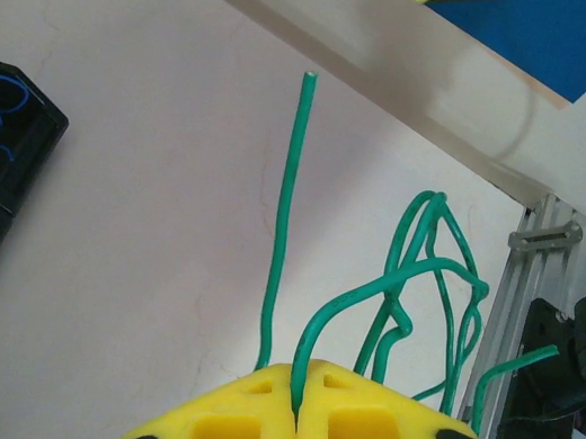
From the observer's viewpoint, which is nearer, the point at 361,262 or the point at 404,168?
the point at 361,262

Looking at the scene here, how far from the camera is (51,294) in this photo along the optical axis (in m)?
0.370

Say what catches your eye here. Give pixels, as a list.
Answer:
- green cable (286, 200)

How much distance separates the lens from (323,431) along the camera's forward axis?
2.58 inches

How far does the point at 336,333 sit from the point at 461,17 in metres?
0.453

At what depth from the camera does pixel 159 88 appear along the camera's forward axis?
0.537 m

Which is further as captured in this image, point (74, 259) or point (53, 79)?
point (53, 79)

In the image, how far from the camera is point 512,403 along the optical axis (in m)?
0.442

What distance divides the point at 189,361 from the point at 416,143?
43.7 centimetres

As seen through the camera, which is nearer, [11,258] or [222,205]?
[11,258]

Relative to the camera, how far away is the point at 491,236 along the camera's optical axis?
58.0 centimetres

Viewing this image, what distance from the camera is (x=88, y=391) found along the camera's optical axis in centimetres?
34.0

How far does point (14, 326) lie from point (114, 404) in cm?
10.2

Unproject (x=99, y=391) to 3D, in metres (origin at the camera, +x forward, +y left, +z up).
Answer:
(0.343, 0.151, -0.134)

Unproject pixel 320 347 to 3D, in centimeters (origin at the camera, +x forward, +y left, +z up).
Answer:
(42.0, -2.6, -12.1)

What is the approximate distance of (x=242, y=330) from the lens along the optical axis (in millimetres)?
406

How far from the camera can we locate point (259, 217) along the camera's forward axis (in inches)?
18.90

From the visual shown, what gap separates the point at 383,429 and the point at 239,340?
342 millimetres
